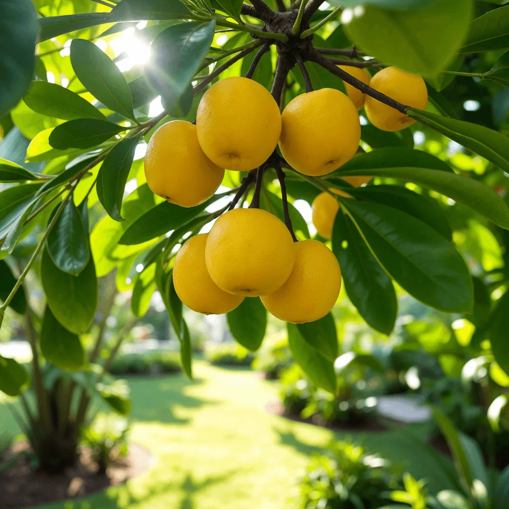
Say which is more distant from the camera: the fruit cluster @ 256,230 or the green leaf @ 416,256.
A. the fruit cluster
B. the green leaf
B. the green leaf
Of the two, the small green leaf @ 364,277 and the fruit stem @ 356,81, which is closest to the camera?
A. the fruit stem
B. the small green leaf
A. the fruit stem
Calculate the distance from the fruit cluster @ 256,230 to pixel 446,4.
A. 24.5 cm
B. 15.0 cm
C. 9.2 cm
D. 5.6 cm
B. 15.0 cm
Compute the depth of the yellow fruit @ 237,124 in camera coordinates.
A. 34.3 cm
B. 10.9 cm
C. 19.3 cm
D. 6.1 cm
A. 34.3 cm
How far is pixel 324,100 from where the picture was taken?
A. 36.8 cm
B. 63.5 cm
A. 36.8 cm
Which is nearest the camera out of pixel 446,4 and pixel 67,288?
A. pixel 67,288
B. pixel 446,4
B. pixel 446,4
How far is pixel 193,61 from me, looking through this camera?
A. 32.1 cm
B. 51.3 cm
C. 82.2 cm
A. 32.1 cm
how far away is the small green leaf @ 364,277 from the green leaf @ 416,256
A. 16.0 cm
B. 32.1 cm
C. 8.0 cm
C. 8.0 cm
